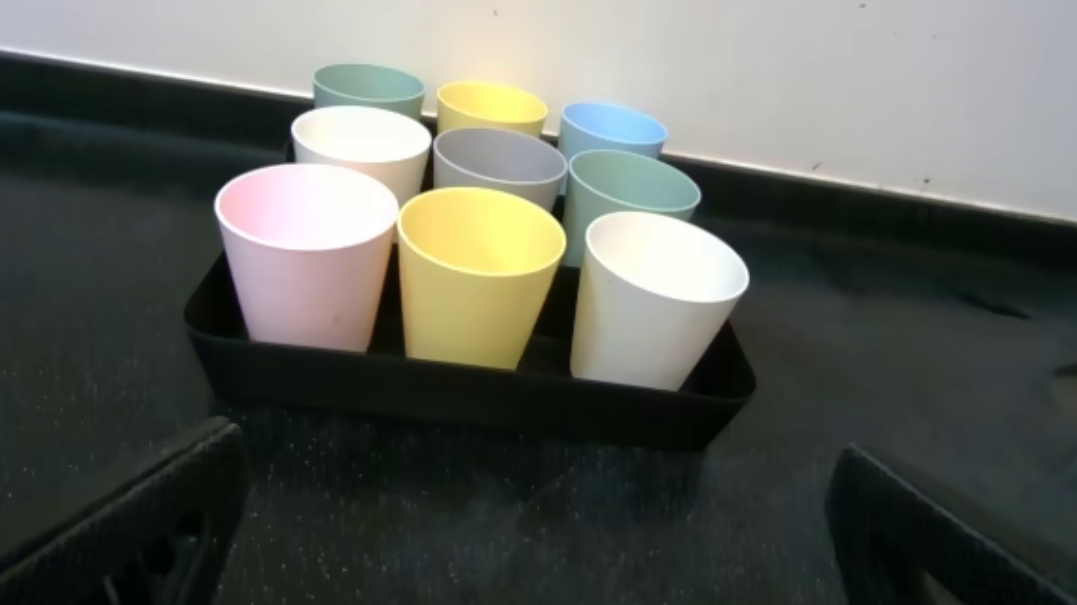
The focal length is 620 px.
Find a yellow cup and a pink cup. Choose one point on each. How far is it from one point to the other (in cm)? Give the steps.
Yellow cup: pixel (483, 239), depth ≈ 30.5 cm
Pink cup: pixel (305, 214), depth ≈ 29.3 cm
Difference in the image plane ≈ 8.5 cm
Depth difference = 30.5 − 29.3 = 1.2 cm
Distance = √(difference in the image plane² + depth difference²) = √(8.5² + 1.2²) = 8.6 cm
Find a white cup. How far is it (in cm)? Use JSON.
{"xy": [655, 299], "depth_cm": 25.3}
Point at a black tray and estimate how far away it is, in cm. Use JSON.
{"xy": [538, 401], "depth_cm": 27.8}
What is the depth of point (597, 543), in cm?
25.1
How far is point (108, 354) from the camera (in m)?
0.29
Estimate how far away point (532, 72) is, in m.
0.47
